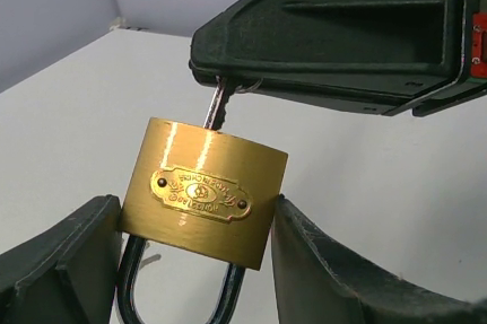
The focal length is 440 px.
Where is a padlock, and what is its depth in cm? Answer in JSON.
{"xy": [202, 192], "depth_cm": 13.0}
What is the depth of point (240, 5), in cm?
14.6
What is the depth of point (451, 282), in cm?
31.4
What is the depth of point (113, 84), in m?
0.65
